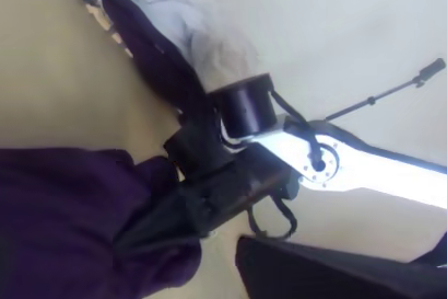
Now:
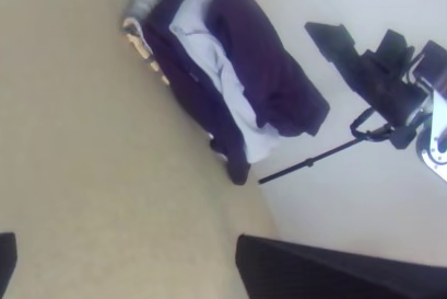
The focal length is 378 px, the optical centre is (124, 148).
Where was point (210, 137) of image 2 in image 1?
[179, 113]
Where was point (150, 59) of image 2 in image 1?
[111, 31]
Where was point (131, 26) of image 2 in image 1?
out of view
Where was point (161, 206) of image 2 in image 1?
hidden
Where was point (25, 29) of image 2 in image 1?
out of view
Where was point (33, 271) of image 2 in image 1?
out of view
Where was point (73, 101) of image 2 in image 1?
[19, 78]
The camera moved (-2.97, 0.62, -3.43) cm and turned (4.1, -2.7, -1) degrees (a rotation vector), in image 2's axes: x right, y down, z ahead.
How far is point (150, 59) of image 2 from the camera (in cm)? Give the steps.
In image 1: (111, 31)
Lens distortion: too large to triangulate
Depth ≈ 55.2 cm
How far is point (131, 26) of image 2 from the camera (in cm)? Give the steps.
In image 1: out of view, so can't triangulate
Depth ≈ 53.5 cm
